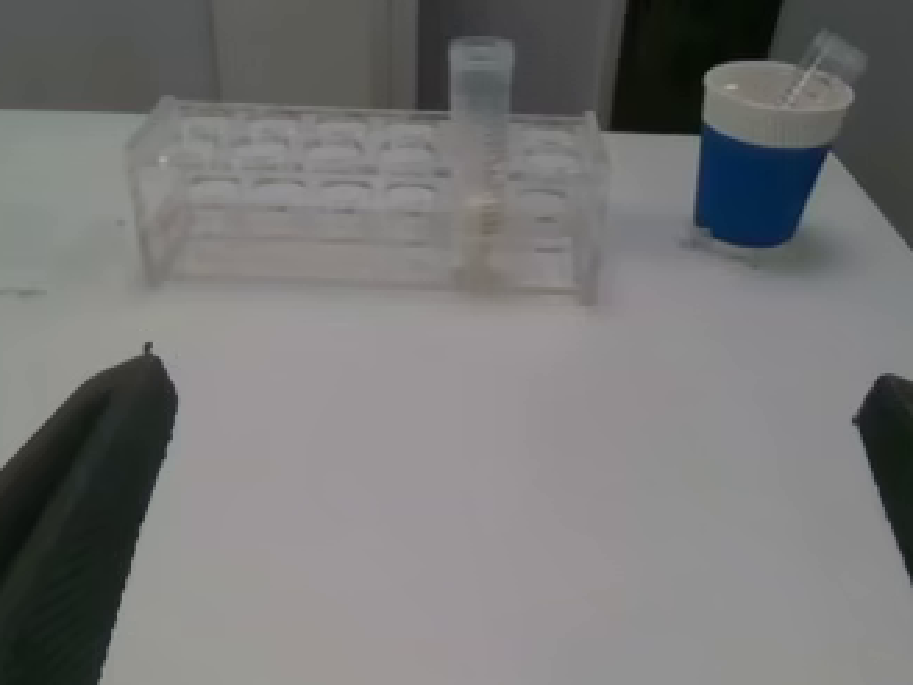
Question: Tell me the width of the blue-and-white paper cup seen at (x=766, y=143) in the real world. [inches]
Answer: Roughly 2.5 inches

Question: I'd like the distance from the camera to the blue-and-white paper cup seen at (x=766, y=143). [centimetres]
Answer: Roughly 47.2 centimetres

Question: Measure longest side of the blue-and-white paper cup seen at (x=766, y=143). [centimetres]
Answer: Roughly 10.3 centimetres

